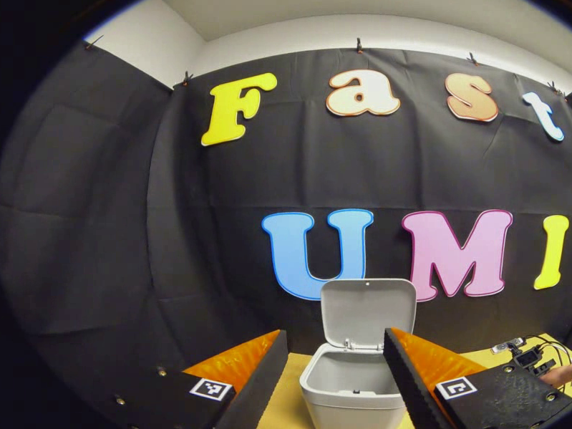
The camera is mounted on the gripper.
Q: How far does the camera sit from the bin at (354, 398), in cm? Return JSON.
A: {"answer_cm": 24.1}
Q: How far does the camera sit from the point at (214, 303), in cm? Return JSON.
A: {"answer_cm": 79.5}
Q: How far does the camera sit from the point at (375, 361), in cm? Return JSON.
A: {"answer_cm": 39.1}
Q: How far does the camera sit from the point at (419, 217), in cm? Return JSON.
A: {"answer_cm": 55.5}
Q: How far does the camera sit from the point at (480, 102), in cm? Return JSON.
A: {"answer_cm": 47.8}
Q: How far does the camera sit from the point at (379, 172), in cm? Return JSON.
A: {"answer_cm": 60.3}
